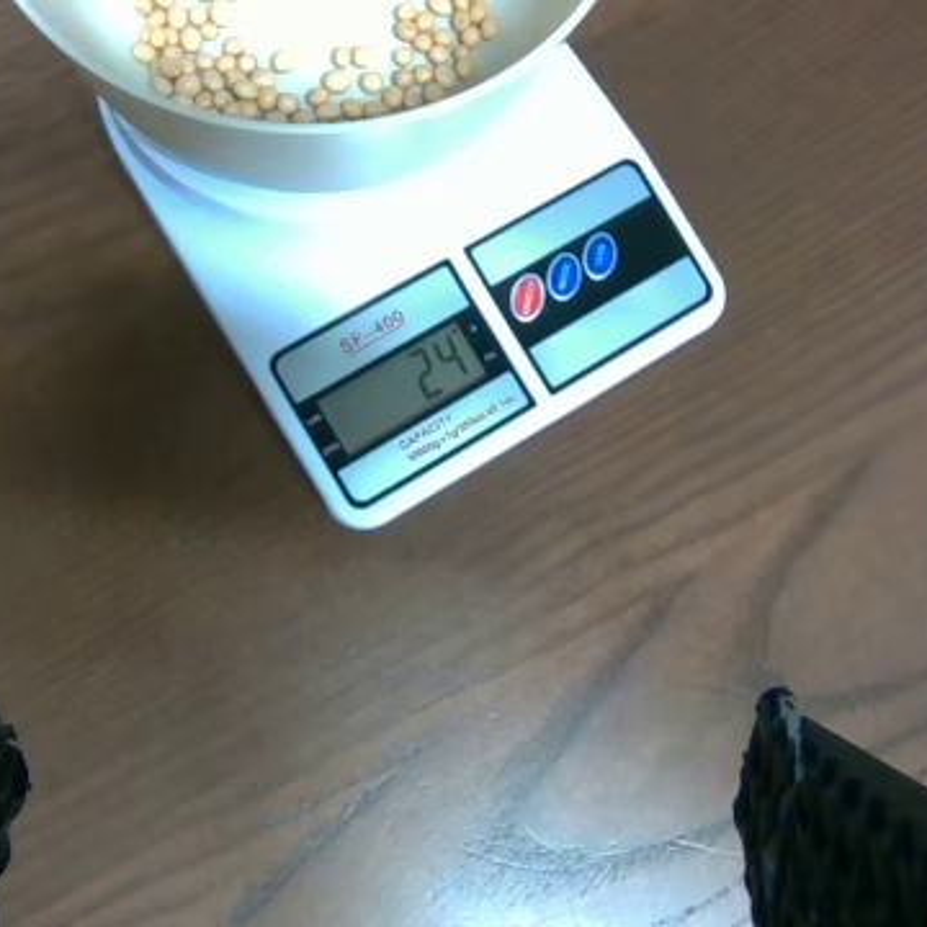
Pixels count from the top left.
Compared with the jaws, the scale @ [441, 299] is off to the right.
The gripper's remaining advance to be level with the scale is 19.2 centimetres.
